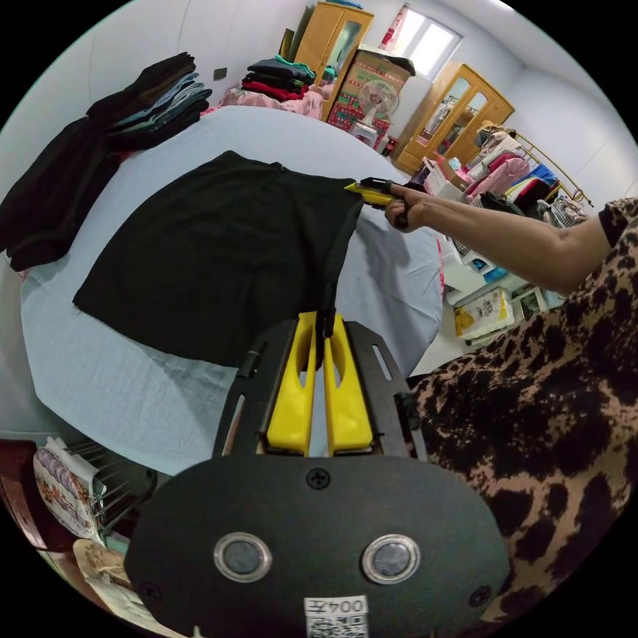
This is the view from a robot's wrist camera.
Any idea how far the point at <412, 335> is from the point at <144, 267>?
a) 50.8 cm b) 113.4 cm c) 169.4 cm d) 75.9 cm
=> a)
Can you tell how far the point at <144, 267> is from the camera?
a) 14.3 cm b) 48.7 cm c) 26.3 cm
=> c)
Find which of the point at <499, 271> and the point at <279, 232> lies farther from the camera.
a) the point at <499, 271> b) the point at <279, 232>
=> a)
What's the depth to the point at <284, 179>?
a) 65.1 cm b) 26.6 cm c) 41.6 cm
=> c)
What's the straight distance from the point at <279, 232> over to the point at <284, 179>?
a) 17.9 cm b) 25.2 cm
=> a)
What's the depth of the point at <296, 216> in this frame?
a) 38.3 cm b) 22.4 cm c) 13.1 cm d) 65.6 cm
=> a)
